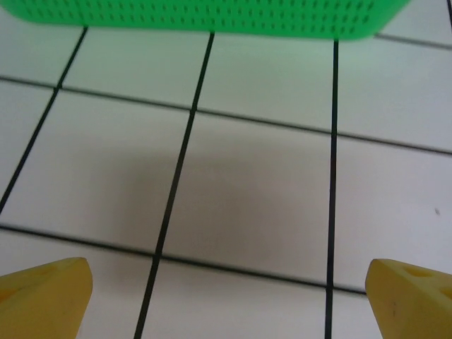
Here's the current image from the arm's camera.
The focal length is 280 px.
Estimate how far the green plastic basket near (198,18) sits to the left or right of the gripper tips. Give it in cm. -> 2.1 cm left
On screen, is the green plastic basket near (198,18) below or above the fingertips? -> above
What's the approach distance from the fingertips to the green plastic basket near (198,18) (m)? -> 0.164 m
